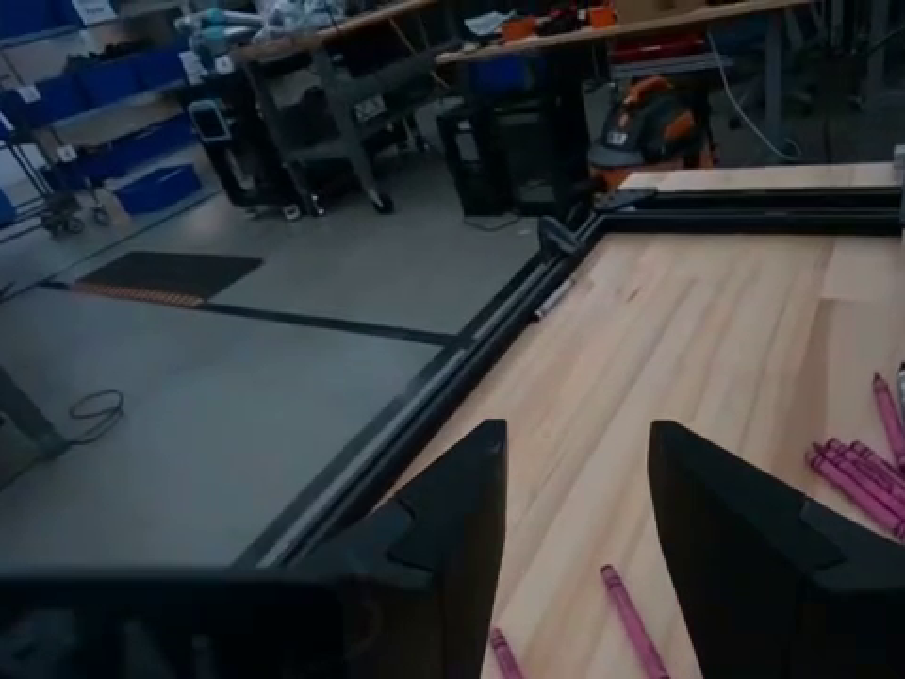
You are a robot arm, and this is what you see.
Rotating the image by a half turn, which half holds the magenta crayon seen at 634,629, right or left?
1. right
2. left
Answer: 2.
Listing the magenta crayon seen at 634,629 and the maroon crayon seen at 877,512 by position from left to right, someone accidentally reversed the order. Which ended up first, the maroon crayon seen at 877,512 or the magenta crayon seen at 634,629?
1. the maroon crayon
2. the magenta crayon
Answer: 1.
